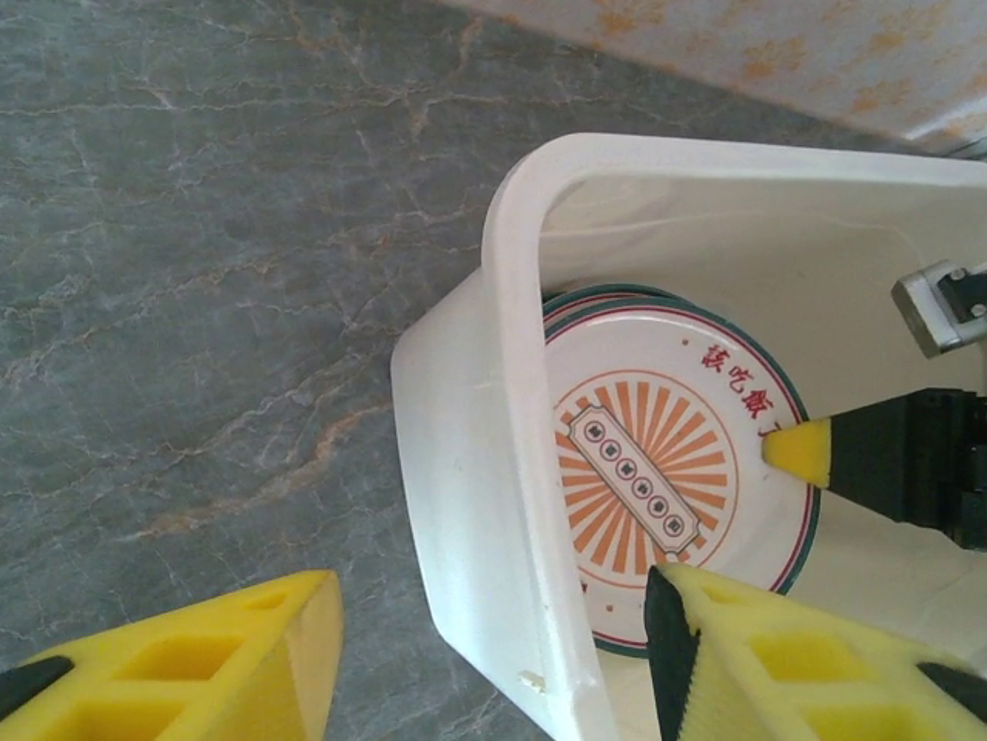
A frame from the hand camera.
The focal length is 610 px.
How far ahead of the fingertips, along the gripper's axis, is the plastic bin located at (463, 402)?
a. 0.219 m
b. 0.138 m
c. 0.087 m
b
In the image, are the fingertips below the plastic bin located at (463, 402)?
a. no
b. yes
b
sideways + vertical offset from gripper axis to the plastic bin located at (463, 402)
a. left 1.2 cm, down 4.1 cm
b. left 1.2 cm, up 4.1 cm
a
